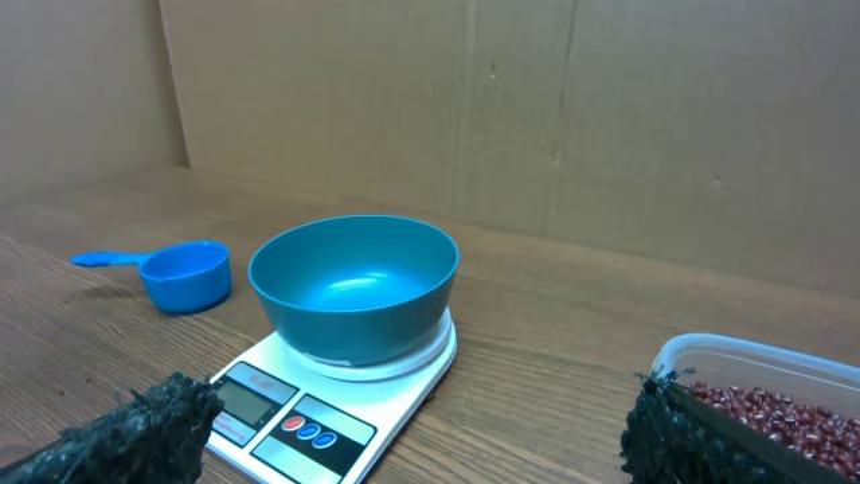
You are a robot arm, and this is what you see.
- State the gripper-frame displacement from the fingertips to the white scale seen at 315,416. (in centimetres) Count right and up and forward as positive.
= [-8.0, -17.1, 15.7]
- The blue scoop seen at 178,284, relative to the gripper: left side or right side?
= left
- What's the approach-axis offset to the blue bowl seen at 351,276 from the fingertips, in centimetres?
= 30.6
- how far forward along the gripper's axis is the blue scoop seen at 178,284 relative to the finger tips
(in centimetres)
= 30.3
- What side-to-side motion aligns the claw with the blue bowl seen at 351,276, in centimetres? Use signs: + is right.
= -7.6
